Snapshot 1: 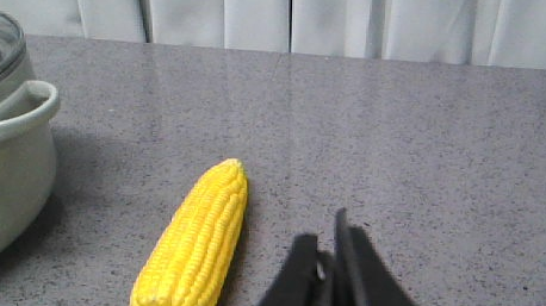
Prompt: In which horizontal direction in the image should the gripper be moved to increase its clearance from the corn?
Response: Right

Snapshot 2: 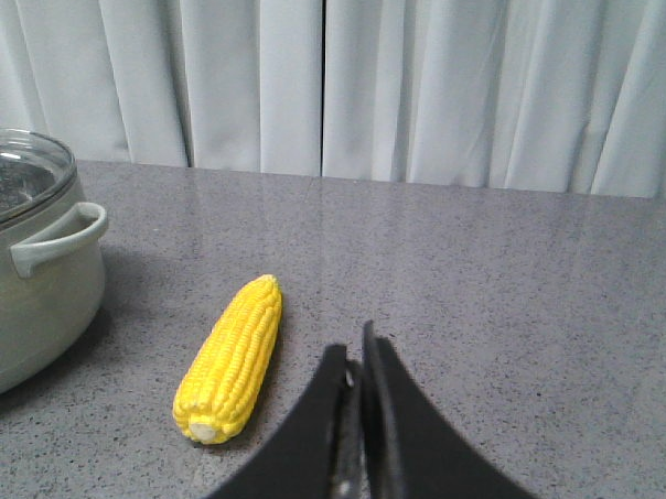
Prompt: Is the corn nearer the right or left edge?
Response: Left

